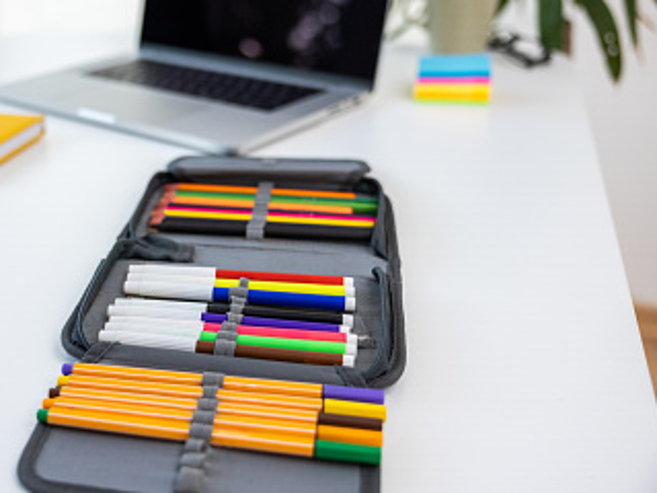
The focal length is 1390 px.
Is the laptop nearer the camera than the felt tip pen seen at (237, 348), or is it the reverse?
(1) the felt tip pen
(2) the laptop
1
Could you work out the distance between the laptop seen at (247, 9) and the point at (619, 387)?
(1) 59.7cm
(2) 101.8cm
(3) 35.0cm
1
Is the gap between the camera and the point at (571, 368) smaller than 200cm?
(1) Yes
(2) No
1
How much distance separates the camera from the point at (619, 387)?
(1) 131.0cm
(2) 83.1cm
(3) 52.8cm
2
